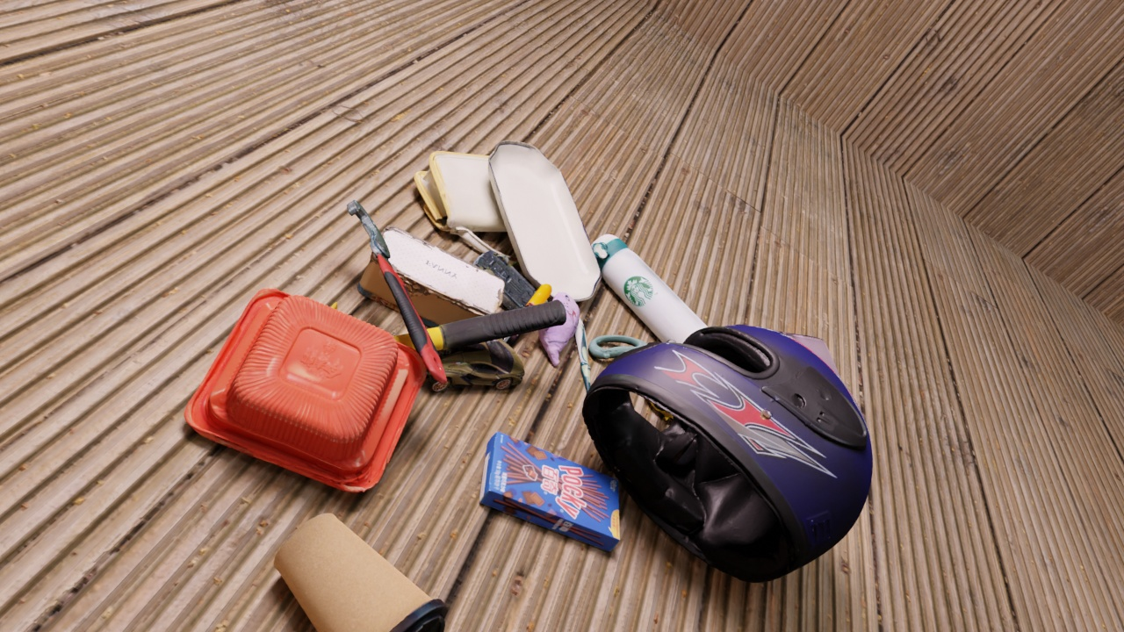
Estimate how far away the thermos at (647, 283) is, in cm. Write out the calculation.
Edge pixels: (593, 241), (687, 337)
Physical size parallel to the image plane ≈ 20.4 cm
Size in pixels = √((687 - 593)² + (337 - 241)²) = 134 px
Focal length ≈ 810 px
Distance = focal length × physical size / size in pixels = 810 × 20.4 / 134 = 123.3 cm
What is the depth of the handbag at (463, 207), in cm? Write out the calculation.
Edge pixels: (432, 152), (513, 263)
Physical size parallel to the image plane ≈ 20.1 cm
Size in pixels = √((513 - 432)² + (263 - 152)²) = 137 px
Distance = focal length × physical size / size in pixels = 810 × 20.1 / 137 = 118.8 cm
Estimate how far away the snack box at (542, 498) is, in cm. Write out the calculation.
Edge pixels: (484, 466), (619, 516)
Physical size parallel to the image plane ≈ 15.5 cm
Size in pixels = √((619 - 484)² + (516 - 466)²) = 144 px
Distance = focal length × physical size / size in pixels = 810 × 15.5 / 144 = 87.2 cm
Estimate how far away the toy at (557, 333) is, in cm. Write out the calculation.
Edge pixels: (572, 298), (550, 363)
Physical size parallel to the image plane ≈ 9.2 cm
Size in pixels = √((572 - 550)² + (363 - 298)²) = 69 px
Distance = focal length × physical size / size in pixels = 810 × 9.2 / 69 = 108.0 cm
